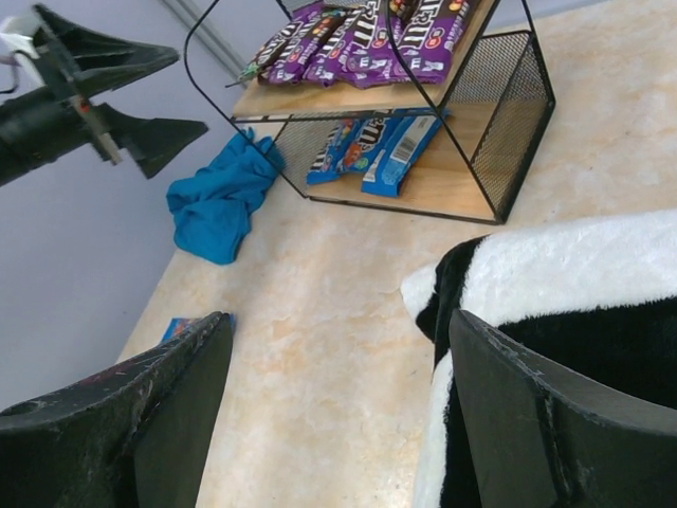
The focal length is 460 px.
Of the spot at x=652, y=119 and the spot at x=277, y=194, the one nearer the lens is the spot at x=652, y=119.
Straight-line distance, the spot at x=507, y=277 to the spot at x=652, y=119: 295 mm.
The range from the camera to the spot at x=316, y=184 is 633 mm.
